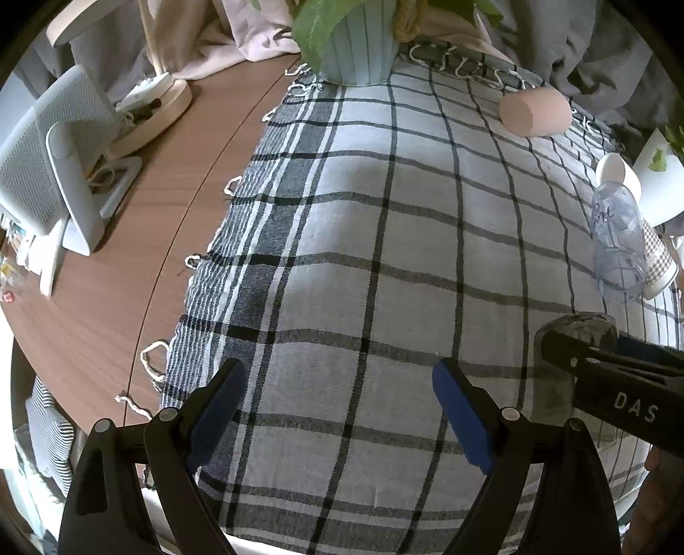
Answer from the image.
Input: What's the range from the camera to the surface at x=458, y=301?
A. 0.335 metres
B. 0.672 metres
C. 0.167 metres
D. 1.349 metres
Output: C.
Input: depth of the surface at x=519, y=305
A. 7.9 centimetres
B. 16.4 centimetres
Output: B.
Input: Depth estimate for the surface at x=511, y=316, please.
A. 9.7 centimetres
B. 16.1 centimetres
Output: B.
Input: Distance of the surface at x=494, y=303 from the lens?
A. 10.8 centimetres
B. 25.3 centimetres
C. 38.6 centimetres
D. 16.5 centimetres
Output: D.
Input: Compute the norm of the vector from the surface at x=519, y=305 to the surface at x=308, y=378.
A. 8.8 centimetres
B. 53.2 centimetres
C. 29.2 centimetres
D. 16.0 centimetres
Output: D.
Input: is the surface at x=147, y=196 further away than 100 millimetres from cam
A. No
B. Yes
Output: B.
